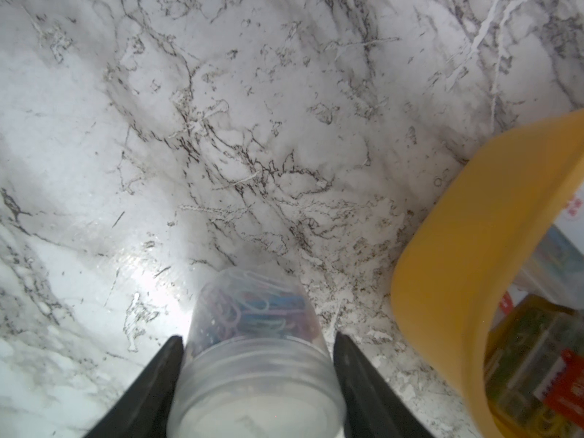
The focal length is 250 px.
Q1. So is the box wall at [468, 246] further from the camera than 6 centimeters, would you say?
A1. yes

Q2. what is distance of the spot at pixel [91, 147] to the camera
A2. about 11.3 centimeters

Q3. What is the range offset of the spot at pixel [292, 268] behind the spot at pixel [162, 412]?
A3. about 7.6 centimeters

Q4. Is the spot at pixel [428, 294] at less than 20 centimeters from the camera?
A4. yes

